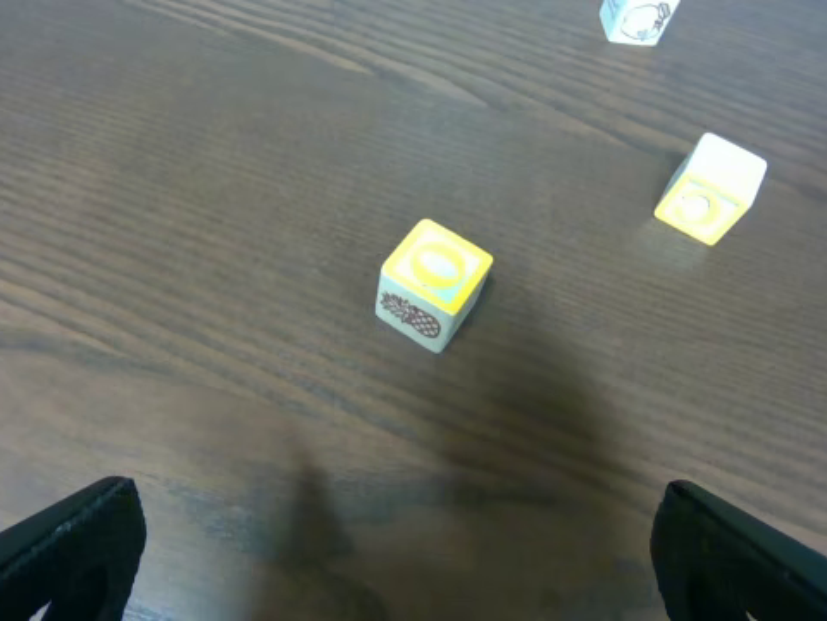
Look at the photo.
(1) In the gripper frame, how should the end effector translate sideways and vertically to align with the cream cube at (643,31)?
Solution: right: 14.2 cm / up: 7.6 cm
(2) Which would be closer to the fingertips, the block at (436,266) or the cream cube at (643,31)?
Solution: the block
